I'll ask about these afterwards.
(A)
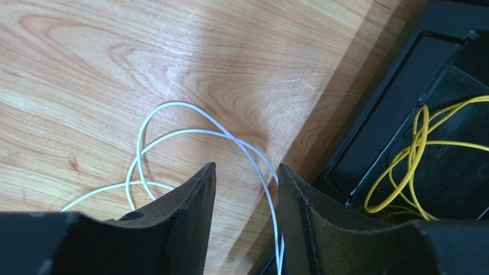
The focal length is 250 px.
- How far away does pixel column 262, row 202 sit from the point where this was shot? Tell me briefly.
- Pixel column 262, row 202 is at a depth of 19 centimeters.
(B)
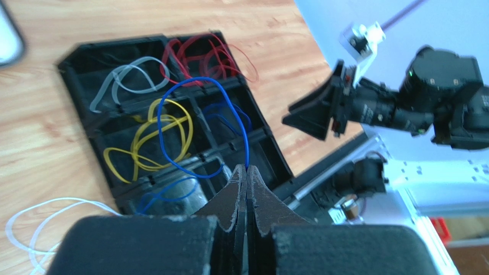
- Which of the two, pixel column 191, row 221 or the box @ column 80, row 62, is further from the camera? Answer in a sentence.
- Depth comparison of pixel column 191, row 221 and the box @ column 80, row 62: the farther is the box @ column 80, row 62.
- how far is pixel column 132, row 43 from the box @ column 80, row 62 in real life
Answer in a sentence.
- The direct distance between the box @ column 80, row 62 and pixel column 132, row 43 works out to 9 centimeters.
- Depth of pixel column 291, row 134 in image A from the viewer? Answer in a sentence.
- Relative to the camera, pixel column 291, row 134 in image A sits at a depth of 17 centimeters.
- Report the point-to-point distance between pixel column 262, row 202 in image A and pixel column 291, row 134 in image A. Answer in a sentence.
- The distance separating pixel column 262, row 202 in image A and pixel column 291, row 134 in image A is roughly 6 centimeters.
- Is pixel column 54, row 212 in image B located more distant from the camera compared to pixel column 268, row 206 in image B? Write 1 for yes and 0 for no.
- 1
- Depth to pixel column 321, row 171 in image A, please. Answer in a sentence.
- The camera is separated from pixel column 321, row 171 in image A by 15 centimeters.
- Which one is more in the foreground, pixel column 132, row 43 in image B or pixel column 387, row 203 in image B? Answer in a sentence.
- Of pixel column 132, row 43 in image B and pixel column 387, row 203 in image B, the camera is closer to pixel column 132, row 43 in image B.
